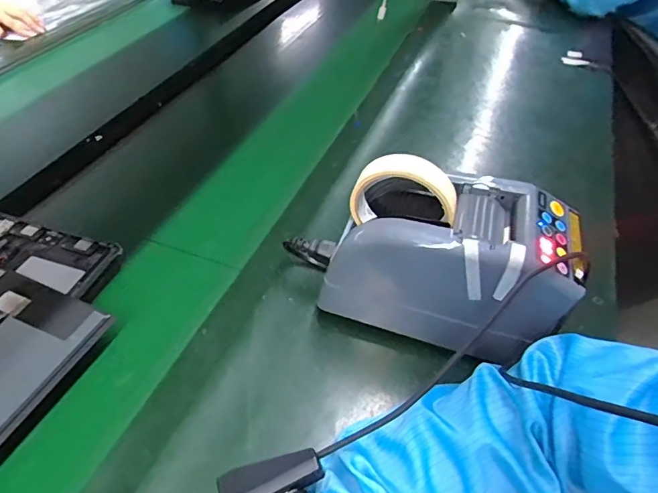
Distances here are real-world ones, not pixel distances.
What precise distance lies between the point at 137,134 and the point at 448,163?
0.483 meters

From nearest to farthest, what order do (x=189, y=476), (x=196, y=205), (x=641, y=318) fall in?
1. (x=189, y=476)
2. (x=196, y=205)
3. (x=641, y=318)

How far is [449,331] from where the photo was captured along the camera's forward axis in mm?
429

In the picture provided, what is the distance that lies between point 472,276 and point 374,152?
13.11 inches

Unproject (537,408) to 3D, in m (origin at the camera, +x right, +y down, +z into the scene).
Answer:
(0.141, 0.110, 0.315)

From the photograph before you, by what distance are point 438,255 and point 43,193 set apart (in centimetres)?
52.0

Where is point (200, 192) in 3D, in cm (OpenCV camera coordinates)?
(-17.4, -7.3, 62.6)

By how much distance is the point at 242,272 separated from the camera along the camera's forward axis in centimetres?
51.7

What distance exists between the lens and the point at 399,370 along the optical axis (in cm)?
44.8

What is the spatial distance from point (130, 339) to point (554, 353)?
0.385 metres

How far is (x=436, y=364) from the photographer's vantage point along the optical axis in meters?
0.448

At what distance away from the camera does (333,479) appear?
313 mm

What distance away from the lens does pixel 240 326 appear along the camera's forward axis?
46.1 centimetres

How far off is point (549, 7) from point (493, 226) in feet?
3.552

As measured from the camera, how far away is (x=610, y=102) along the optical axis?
83.2cm

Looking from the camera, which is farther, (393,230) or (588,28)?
(588,28)

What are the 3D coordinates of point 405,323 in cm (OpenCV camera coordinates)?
(7.2, 7.3, 44.1)

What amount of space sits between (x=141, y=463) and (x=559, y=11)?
4.268 ft

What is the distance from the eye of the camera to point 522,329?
39.9 cm

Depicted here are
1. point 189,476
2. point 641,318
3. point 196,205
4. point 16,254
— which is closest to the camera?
point 189,476

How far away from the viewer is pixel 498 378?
344mm

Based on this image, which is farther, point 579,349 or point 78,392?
point 78,392

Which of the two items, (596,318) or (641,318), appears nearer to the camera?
(596,318)
